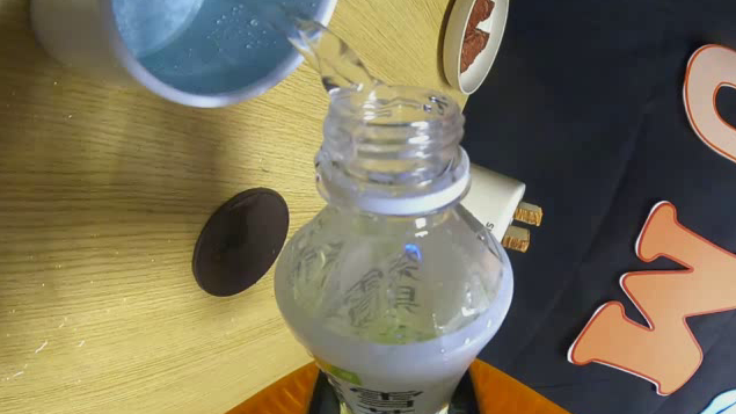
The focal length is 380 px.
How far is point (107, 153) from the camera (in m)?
0.155
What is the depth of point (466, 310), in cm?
8.1
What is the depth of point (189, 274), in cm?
24.7
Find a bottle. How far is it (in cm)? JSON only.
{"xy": [393, 281], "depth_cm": 7.9}
